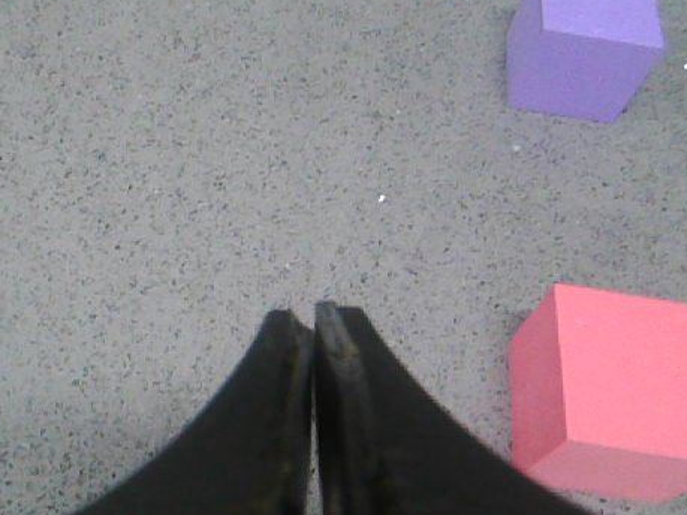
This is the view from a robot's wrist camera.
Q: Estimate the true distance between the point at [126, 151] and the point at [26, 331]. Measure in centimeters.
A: About 10.3 centimeters.
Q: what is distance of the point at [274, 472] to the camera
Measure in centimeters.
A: Roughly 7.3 centimeters.
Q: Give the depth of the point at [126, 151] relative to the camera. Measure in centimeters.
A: Looks like 36.7 centimeters.
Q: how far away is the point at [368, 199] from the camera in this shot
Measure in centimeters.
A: I'd estimate 37.1 centimeters.
